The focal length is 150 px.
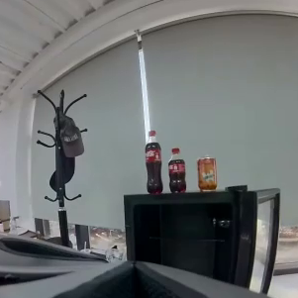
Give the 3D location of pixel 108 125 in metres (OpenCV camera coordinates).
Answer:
(-0.350, -0.216, 1.309)

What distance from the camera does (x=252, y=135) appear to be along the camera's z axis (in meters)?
0.896

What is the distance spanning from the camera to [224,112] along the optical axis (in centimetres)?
99.0

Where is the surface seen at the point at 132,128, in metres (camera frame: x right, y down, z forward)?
(-0.132, -0.168, 1.216)

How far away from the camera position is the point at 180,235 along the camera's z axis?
2.209ft

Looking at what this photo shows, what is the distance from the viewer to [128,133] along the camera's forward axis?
1218mm

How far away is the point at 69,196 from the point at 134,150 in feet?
2.711

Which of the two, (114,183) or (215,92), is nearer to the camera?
(215,92)

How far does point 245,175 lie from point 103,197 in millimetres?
1069

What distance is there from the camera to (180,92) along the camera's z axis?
1136 millimetres

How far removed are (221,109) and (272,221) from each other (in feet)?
2.472

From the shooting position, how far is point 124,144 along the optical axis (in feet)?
3.972

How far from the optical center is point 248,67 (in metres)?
0.994

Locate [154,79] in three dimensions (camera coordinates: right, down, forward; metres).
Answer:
(0.053, -0.573, 1.243)

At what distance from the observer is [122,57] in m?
1.440

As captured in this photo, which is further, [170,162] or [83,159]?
[83,159]

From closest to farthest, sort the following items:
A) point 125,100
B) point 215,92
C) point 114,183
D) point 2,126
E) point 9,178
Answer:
point 215,92 → point 114,183 → point 125,100 → point 9,178 → point 2,126

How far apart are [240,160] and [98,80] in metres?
1.451

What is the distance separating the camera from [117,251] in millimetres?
1003

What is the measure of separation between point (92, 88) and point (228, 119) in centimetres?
127.9

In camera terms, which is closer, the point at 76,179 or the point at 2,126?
the point at 76,179

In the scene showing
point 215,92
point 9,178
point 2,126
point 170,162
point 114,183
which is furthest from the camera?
point 2,126

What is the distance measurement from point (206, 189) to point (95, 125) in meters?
1.182
